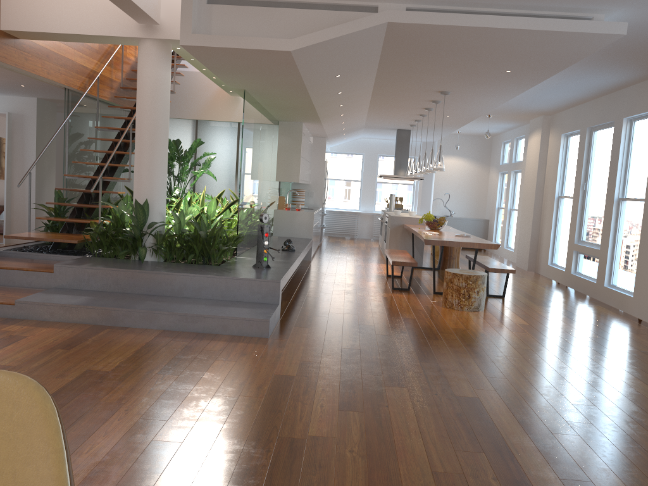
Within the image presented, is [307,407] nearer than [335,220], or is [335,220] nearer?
[307,407]

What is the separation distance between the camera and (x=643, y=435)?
10.0ft

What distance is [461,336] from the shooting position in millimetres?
4964

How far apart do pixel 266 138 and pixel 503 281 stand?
4.13 meters

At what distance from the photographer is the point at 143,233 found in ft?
18.4

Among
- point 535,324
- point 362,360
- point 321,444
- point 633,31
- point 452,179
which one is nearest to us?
point 321,444

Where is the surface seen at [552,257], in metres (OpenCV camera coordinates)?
(3.76, 0.23, 9.22)

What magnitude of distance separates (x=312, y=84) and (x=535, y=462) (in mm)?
4332

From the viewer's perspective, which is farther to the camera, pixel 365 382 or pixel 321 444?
pixel 365 382

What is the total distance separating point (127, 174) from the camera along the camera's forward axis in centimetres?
928

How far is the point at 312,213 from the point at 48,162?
4.49 m

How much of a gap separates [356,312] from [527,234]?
553 centimetres

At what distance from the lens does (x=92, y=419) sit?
9.19ft

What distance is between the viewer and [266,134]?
318 inches

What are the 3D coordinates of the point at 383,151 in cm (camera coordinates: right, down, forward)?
(151, -231, 1419)

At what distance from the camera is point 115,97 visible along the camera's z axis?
8128 millimetres

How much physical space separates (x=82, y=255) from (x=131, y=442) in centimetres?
385

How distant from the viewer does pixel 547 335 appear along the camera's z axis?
5.23m

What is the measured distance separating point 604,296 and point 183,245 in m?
5.27

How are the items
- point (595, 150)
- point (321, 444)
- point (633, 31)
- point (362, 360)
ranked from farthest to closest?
1. point (595, 150)
2. point (633, 31)
3. point (362, 360)
4. point (321, 444)

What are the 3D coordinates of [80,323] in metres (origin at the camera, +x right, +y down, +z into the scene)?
(-1.98, 0.66, 4.56)

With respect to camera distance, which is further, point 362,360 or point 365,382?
point 362,360

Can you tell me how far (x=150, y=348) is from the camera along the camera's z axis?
13.2ft
